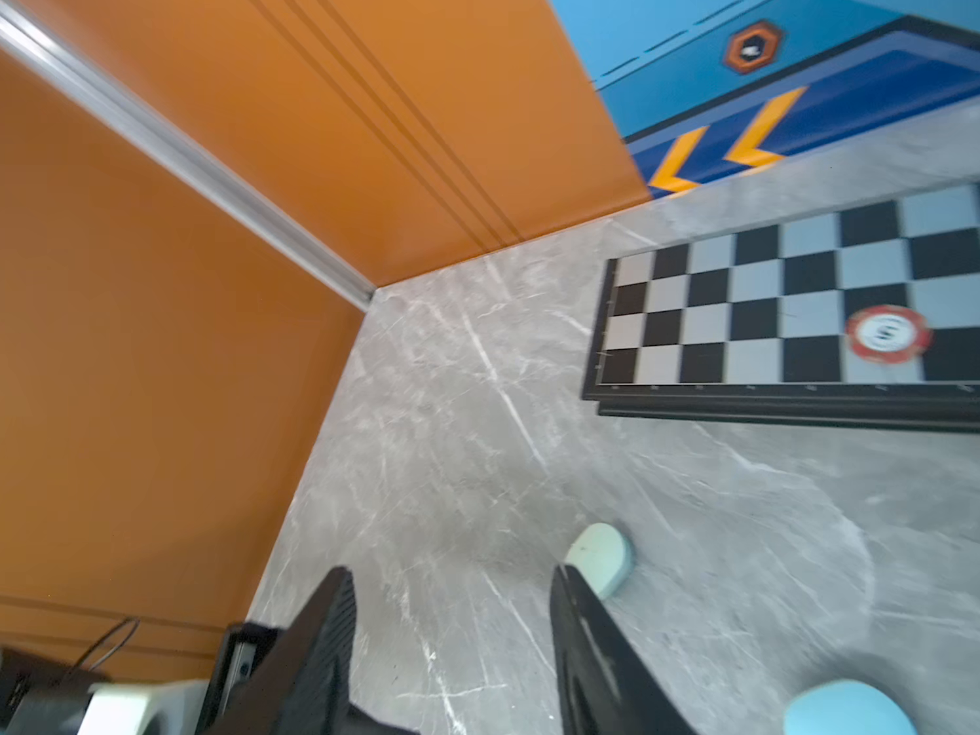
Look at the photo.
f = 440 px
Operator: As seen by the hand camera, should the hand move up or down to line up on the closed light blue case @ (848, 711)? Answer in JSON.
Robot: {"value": "down"}
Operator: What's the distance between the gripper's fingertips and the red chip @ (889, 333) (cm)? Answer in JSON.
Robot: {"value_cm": 35.6}
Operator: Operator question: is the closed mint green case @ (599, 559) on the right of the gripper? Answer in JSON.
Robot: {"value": true}
